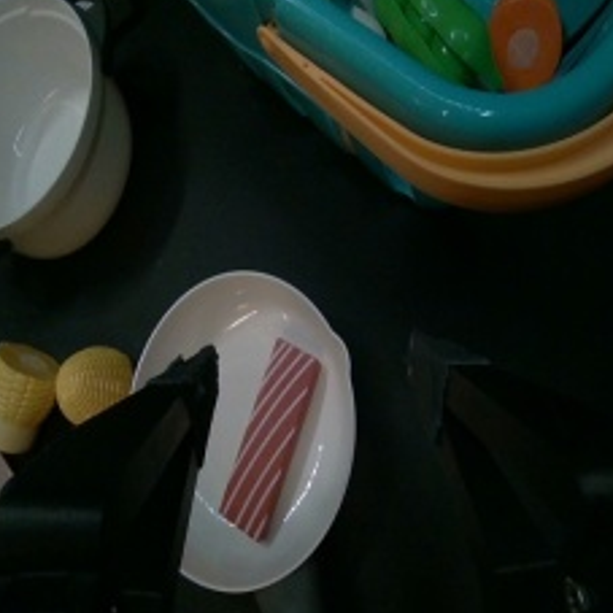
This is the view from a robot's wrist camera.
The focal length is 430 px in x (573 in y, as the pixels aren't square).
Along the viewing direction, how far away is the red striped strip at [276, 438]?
The camera is 19.4 cm from the red striped strip at [276, 438].

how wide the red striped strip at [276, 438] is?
Just about 2.2 cm.

